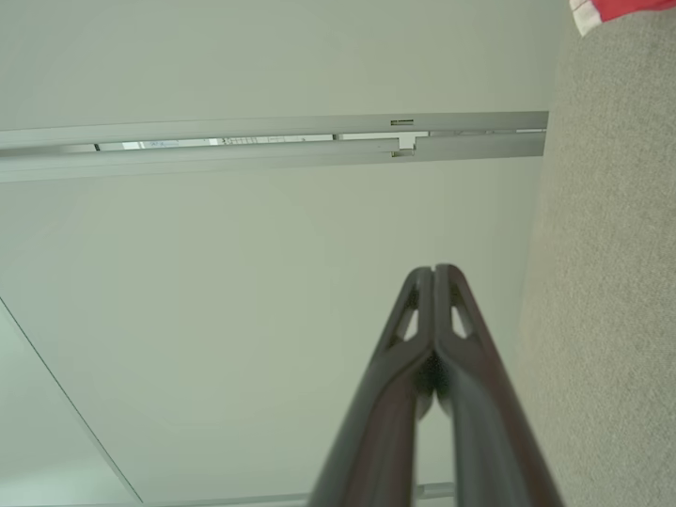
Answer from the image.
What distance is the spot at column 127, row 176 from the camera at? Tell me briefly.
From the viewpoint of this photo, the spot at column 127, row 176 is 30.3 inches away.
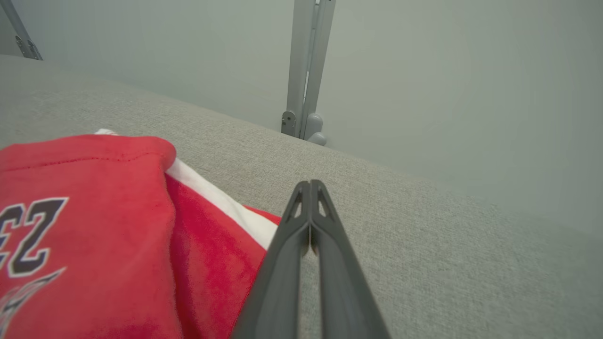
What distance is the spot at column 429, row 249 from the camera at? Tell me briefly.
From the viewpoint of this photo, the spot at column 429, row 249 is 6.3 inches away.
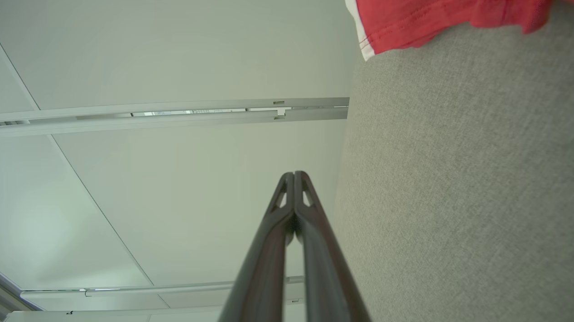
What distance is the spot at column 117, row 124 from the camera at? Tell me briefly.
From the viewpoint of this photo, the spot at column 117, row 124 is 27.1 inches away.
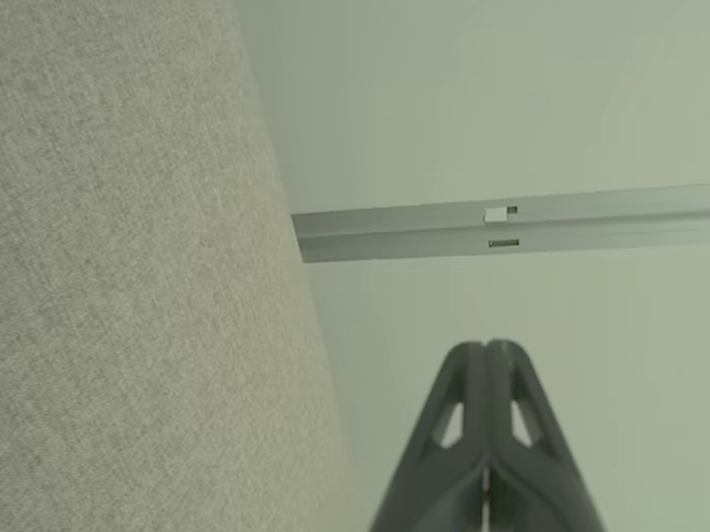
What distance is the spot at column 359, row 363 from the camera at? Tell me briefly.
From the viewpoint of this photo, the spot at column 359, row 363 is 34.3 inches away.
